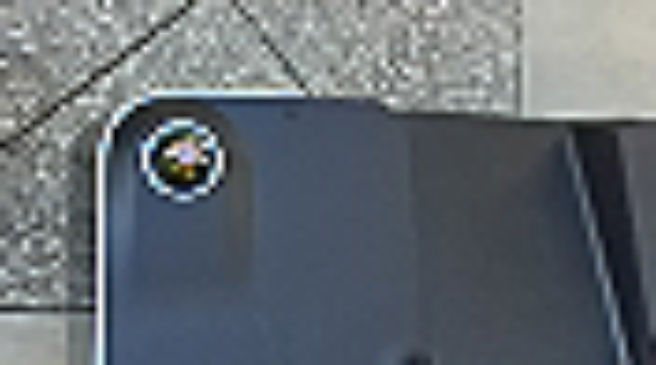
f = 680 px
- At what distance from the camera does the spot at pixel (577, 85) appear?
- Approximately 0.952m.
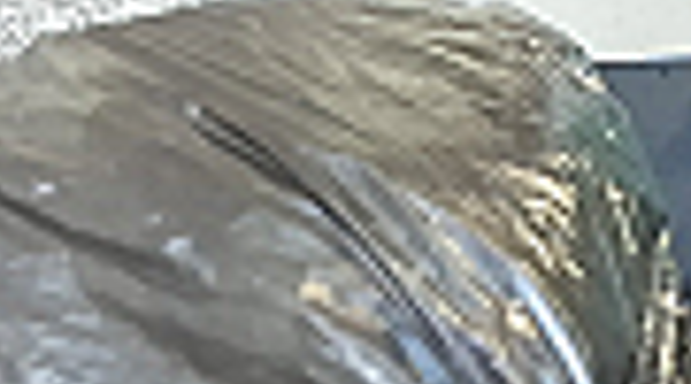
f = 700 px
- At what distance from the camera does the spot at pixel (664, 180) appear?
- Approximately 0.545m.
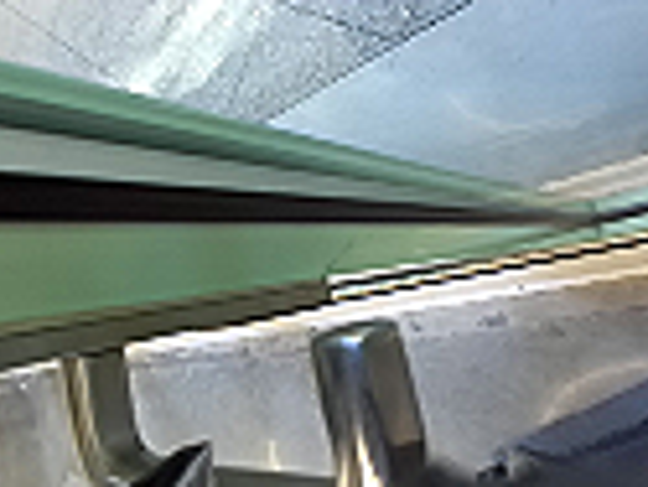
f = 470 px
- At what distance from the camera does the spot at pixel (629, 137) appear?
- Approximately 0.952m.
